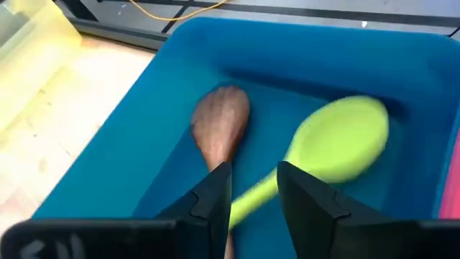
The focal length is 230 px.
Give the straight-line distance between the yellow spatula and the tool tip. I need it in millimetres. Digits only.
79

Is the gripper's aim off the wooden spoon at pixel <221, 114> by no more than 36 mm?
yes

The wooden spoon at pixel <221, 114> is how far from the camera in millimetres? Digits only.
203

